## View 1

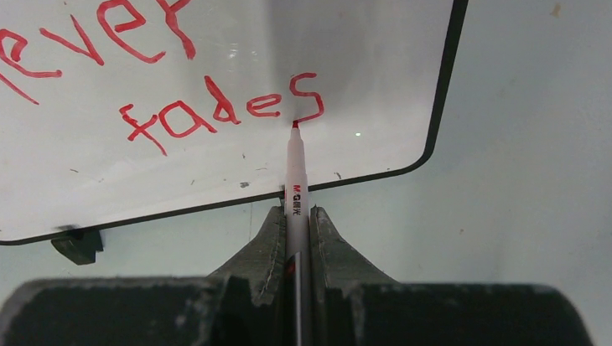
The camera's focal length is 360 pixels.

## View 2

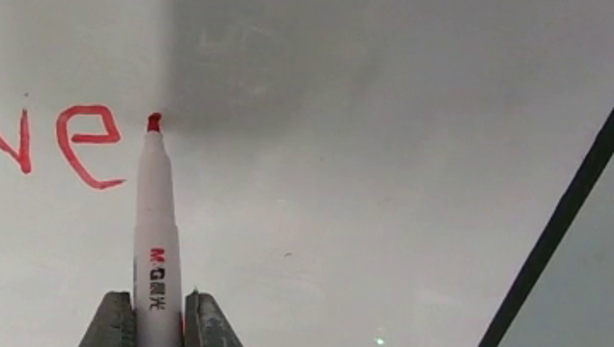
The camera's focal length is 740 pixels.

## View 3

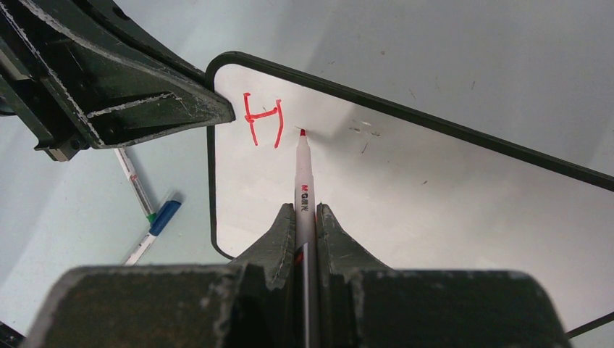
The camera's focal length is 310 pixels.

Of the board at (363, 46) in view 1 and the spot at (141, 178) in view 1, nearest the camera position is the board at (363, 46) in view 1.
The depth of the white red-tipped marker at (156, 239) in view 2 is 15.0 centimeters.
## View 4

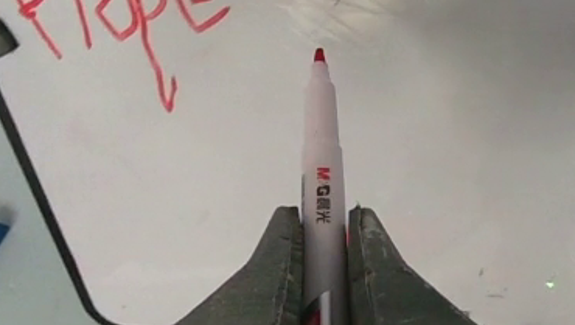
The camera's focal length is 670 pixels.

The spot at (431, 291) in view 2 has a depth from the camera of 23.4 centimeters.
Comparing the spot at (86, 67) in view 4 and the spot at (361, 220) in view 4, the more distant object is the spot at (86, 67) in view 4.
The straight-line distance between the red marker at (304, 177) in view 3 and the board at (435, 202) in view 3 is 8.8 centimeters.
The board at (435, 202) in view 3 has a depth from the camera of 18.9 centimeters.
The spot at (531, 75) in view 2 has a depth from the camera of 18.3 centimeters.
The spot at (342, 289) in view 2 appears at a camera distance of 23.2 centimeters.
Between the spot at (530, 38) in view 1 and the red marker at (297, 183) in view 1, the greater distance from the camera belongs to the spot at (530, 38) in view 1.
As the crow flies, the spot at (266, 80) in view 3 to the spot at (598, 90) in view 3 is 37.2 centimeters.
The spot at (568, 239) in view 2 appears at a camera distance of 33.4 centimeters.
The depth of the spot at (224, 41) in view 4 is 23.2 centimeters.
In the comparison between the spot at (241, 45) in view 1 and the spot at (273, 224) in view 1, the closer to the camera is the spot at (273, 224) in view 1.
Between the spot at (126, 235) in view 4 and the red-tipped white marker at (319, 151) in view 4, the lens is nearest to the red-tipped white marker at (319, 151) in view 4.
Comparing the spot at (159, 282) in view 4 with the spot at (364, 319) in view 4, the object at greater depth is the spot at (159, 282) in view 4.
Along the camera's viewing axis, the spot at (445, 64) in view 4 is 22.6 centimeters out.
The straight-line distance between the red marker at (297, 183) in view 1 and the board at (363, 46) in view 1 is 6.4 centimeters.
